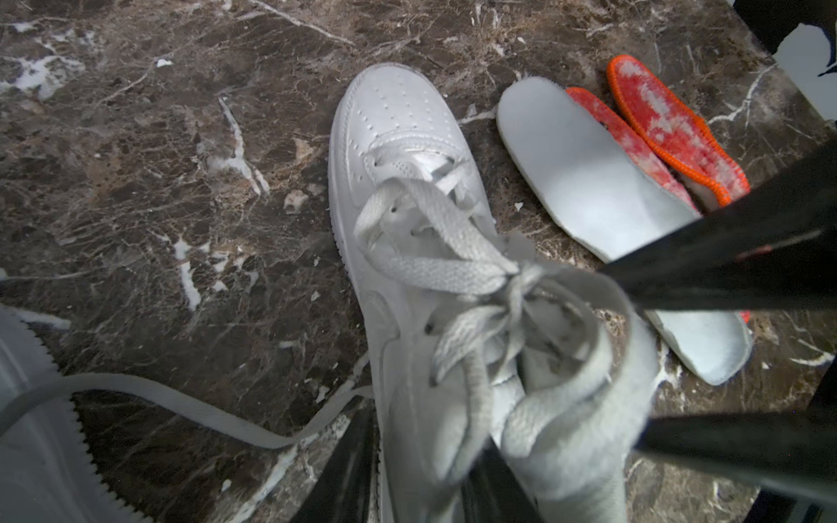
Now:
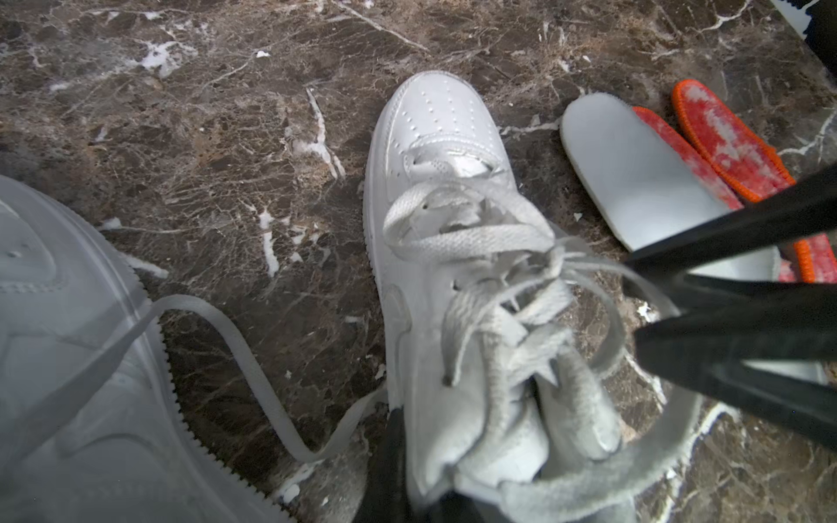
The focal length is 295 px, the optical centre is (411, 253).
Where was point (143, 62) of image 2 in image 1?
[17, 83]
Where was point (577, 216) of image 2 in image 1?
[518, 206]
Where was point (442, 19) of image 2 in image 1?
[367, 9]
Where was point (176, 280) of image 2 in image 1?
[81, 329]
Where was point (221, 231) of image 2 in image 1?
[130, 268]
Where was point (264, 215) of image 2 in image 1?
[180, 244]
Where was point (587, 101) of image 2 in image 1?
[522, 86]
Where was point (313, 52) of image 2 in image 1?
[223, 55]
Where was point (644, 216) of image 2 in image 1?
[581, 200]
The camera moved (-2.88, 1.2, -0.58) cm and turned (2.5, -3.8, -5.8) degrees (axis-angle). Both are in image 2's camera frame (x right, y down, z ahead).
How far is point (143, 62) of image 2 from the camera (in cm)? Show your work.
Match in image 1: (17, 83)
Lens distortion: small, but non-square pixels can throw off triangulation
Estimated depth ≈ 19.2 cm
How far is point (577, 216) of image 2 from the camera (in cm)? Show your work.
Match in image 1: (518, 206)
Lens distortion: small
Corrected for the turn = (518, 206) rotated by (-2.5, 3.8, 5.8) degrees = (544, 230)
Disparity in x = 544 − 577 = -33 px
Pixels from centre = 544 − 411 = 133 px
Depth = (focal length × move right − pixels from centre × move ahead) / disparity = (295 × (-2.88) − 133 × (-0.58)) / (-33) = (-849.6 − (-77.14)) / (-33) = -772.46 / (-33) = 23.4 cm
